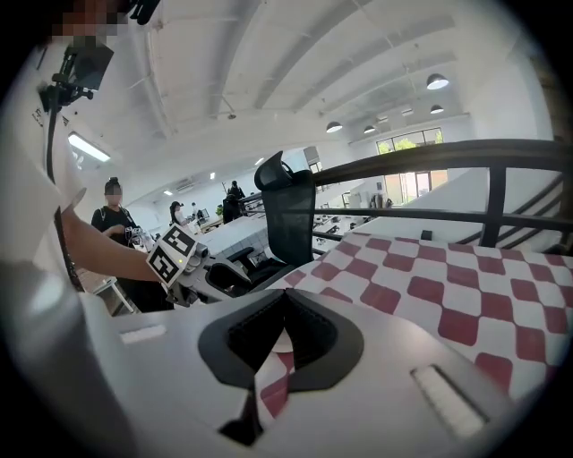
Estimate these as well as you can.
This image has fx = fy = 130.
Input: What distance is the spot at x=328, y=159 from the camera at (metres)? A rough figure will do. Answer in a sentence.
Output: The camera sees the spot at x=328, y=159 at a depth of 5.02 metres.
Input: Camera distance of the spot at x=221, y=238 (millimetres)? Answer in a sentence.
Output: From the viewpoint of this photo, the spot at x=221, y=238 is 1220 millimetres away.
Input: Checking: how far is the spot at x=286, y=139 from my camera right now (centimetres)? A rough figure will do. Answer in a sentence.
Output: From the lens, the spot at x=286, y=139 is about 416 centimetres away.
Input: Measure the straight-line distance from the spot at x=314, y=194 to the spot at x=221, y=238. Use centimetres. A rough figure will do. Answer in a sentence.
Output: A straight line from the spot at x=314, y=194 to the spot at x=221, y=238 would be 102 centimetres long.
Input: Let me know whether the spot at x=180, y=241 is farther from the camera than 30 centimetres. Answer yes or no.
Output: No
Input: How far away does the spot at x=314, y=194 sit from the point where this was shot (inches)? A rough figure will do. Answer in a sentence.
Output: The distance between the lens and the spot at x=314, y=194 is 22 inches.
